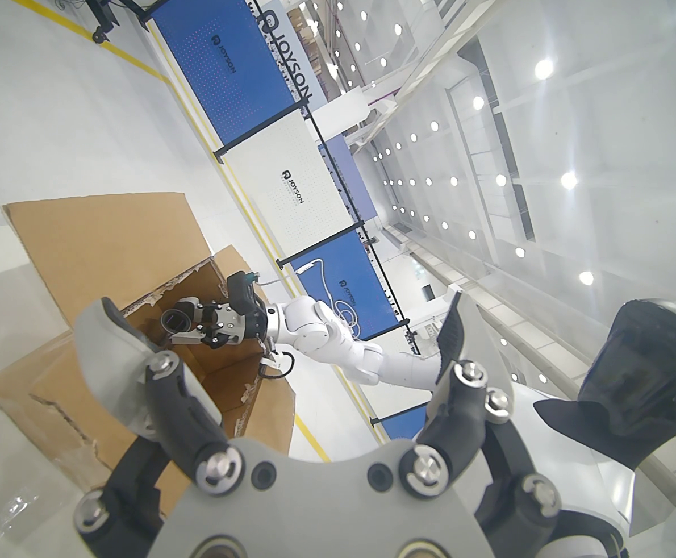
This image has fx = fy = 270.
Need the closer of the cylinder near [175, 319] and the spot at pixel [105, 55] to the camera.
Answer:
cylinder near [175, 319]
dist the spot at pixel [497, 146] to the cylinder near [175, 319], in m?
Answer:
5.97
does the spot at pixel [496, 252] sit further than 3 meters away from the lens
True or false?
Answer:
True
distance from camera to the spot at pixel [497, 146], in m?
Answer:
4.91
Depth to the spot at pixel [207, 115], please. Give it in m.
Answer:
2.83
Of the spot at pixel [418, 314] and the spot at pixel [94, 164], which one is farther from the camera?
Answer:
spot at pixel [418, 314]
